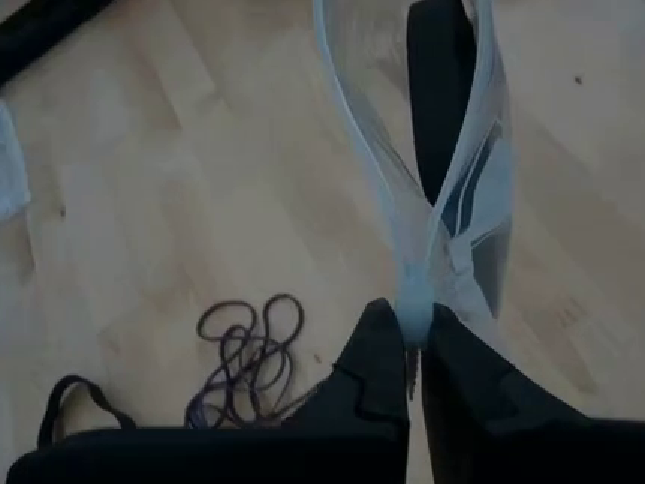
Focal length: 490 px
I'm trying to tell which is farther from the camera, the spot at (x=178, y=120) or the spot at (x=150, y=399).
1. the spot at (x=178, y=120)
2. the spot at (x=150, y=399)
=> 1. the spot at (x=178, y=120)
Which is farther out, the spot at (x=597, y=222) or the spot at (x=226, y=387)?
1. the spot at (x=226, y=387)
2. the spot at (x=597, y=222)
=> 1. the spot at (x=226, y=387)
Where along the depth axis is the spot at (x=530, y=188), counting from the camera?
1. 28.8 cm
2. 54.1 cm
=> 1. 28.8 cm
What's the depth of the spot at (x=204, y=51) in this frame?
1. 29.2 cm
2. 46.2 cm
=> 2. 46.2 cm
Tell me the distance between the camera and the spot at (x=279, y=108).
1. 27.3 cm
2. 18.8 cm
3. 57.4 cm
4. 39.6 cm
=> 4. 39.6 cm
